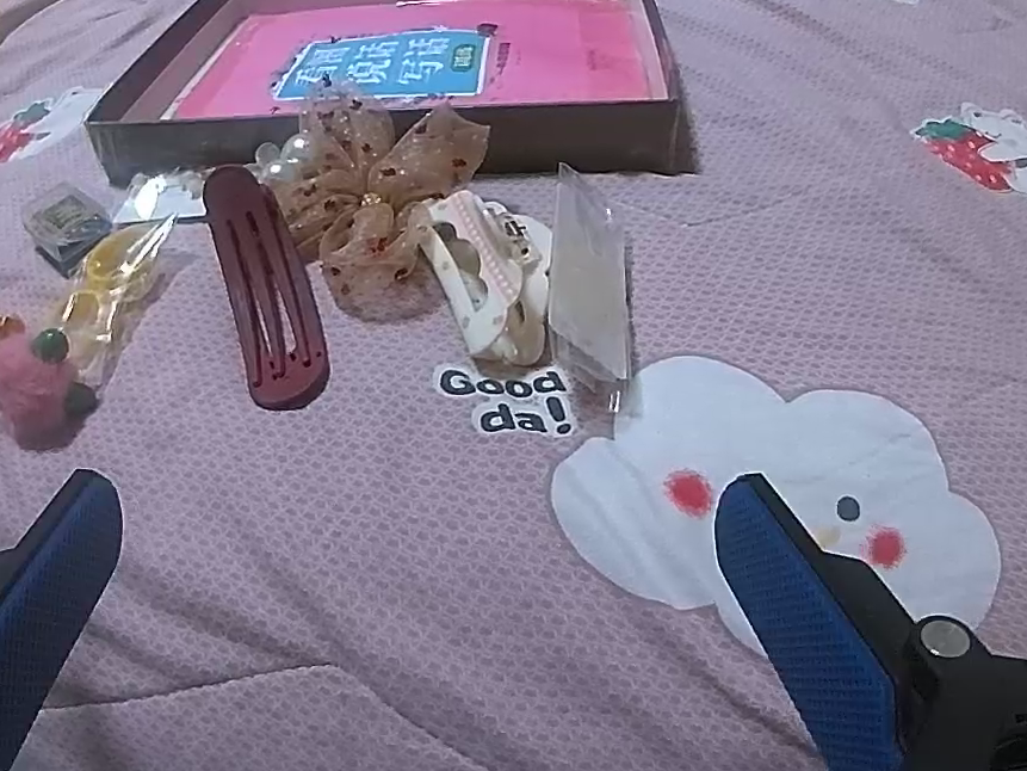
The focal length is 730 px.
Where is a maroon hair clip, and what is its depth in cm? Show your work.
Pixel: (276, 309)
Endpoints: (229, 295), (307, 275)
Size in pixels = sqrt((307 - 229)**2 + (295 - 275)**2) = 81 px
Actual size ~ 3.3 cm
Distance from the camera = focal length * actual size / size in pixels = 730 * 3.3 / 81 = 29.7 cm
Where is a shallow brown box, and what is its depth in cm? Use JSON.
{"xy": [600, 137], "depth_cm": 32.3}
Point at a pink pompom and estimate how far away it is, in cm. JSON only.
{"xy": [43, 401], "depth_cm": 24.4}
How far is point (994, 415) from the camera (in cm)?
19.9
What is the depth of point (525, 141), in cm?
32.9
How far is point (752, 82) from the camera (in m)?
0.375
